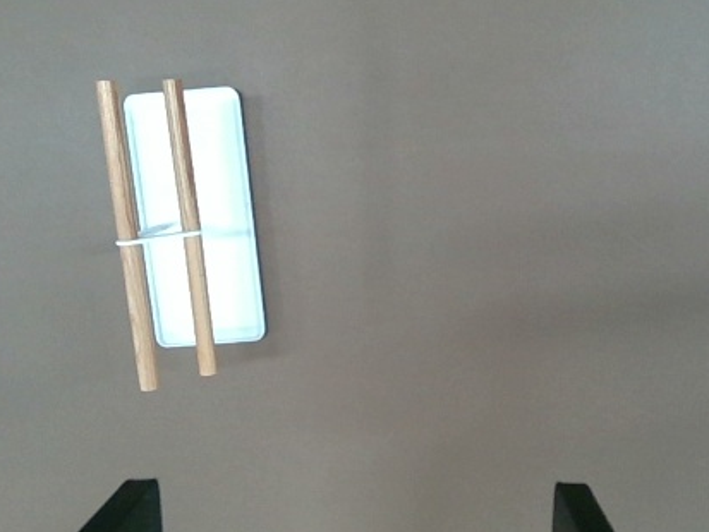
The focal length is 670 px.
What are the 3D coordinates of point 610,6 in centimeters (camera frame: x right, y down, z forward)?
(23.7, -24.1, 60.0)

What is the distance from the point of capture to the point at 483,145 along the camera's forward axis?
625mm

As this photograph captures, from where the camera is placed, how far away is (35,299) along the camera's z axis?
673mm

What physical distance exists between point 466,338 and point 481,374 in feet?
0.13

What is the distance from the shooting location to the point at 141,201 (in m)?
0.64

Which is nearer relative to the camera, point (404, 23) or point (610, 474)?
point (404, 23)

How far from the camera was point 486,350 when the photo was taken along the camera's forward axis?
0.66 meters

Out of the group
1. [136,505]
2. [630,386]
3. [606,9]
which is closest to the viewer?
[136,505]

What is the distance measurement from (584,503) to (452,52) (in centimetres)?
54.2

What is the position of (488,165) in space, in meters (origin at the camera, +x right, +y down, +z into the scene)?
(0.128, -0.096, 0.628)

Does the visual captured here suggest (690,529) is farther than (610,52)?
Yes

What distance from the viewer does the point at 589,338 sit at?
25.52 inches

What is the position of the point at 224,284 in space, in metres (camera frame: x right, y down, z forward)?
(-0.125, 0.018, 0.653)

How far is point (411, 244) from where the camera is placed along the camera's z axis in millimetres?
644

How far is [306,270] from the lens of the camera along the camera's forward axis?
0.65 meters

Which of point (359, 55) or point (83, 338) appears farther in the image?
point (83, 338)

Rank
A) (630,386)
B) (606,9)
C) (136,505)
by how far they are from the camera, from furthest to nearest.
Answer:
(630,386) → (606,9) → (136,505)

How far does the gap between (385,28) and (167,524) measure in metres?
0.55

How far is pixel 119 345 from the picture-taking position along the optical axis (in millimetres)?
675

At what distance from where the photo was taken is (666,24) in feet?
1.97

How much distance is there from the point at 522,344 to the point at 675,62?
0.997 ft

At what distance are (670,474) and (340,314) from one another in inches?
14.96

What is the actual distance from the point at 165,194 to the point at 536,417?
0.42 m
